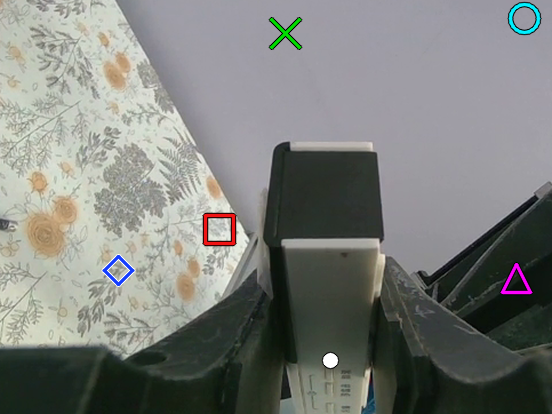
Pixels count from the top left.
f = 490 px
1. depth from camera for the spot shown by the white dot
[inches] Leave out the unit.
4.9
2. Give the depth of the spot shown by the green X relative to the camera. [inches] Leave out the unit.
30.0
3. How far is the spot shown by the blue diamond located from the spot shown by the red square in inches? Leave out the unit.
10.2
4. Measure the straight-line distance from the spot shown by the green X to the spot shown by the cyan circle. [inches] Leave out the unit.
14.2
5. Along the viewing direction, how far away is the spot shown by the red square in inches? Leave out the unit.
32.5
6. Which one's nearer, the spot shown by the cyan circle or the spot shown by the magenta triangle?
spot shown by the magenta triangle
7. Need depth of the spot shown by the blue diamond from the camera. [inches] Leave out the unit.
23.1
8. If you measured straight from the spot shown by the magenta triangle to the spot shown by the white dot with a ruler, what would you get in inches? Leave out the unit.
4.1
